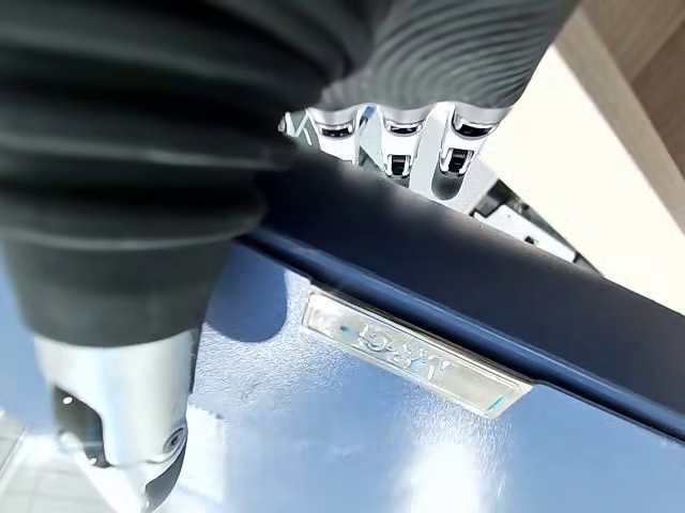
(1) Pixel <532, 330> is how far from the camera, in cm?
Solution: About 9.2 centimeters.
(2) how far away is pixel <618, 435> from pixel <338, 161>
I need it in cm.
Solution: roughly 11.6 centimeters
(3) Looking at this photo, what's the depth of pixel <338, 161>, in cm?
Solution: Somewhere near 10.5 centimeters.
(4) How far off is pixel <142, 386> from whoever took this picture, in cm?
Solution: It's roughly 7.6 centimeters from the lens.
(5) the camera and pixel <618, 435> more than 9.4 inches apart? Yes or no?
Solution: No.
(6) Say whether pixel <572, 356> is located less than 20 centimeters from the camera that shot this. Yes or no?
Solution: Yes.
